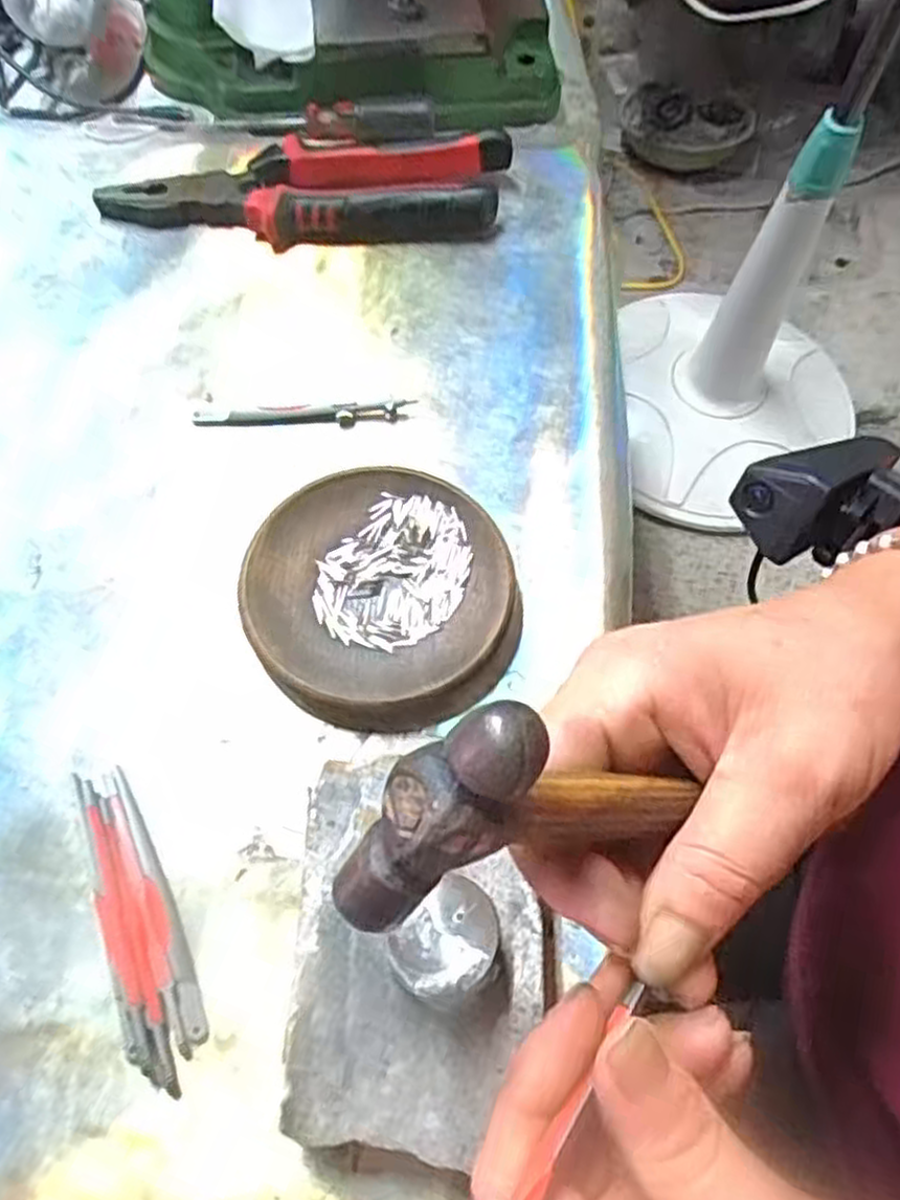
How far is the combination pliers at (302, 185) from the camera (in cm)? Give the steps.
Edges: (93, 196), (497, 190)
Real size across the view ≈ 22.1 cm
Size in the image = √((497 − 93)² + (196 − 190)²) = 404 px
Focal length ≈ 810 px
Depth = focal length × real size ÷ size in the image = 810 × 22.1 ÷ 404 = 44.3 cm
